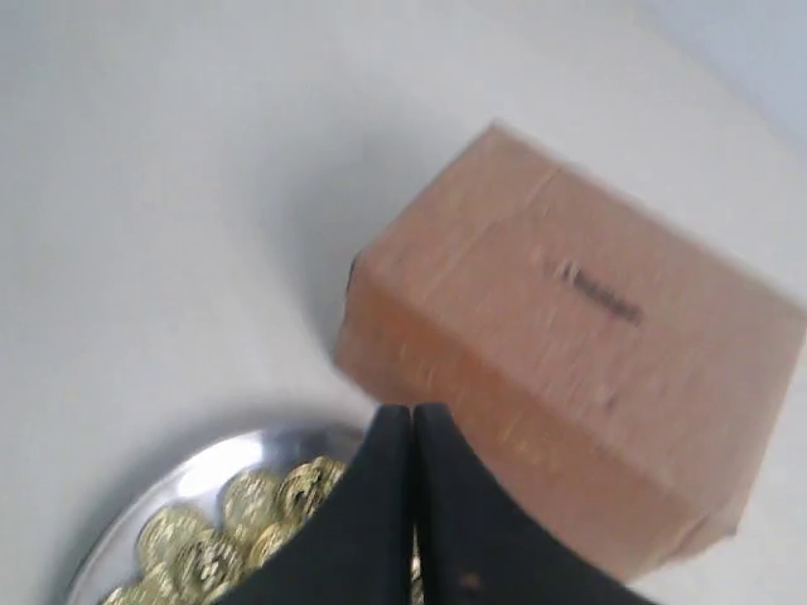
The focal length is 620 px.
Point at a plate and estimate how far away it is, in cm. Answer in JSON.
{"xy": [279, 446], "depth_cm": 33.8}
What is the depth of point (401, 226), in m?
0.305
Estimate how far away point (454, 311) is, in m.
0.282
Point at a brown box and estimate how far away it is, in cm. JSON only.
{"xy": [609, 362], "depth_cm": 27.9}
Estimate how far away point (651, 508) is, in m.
0.260
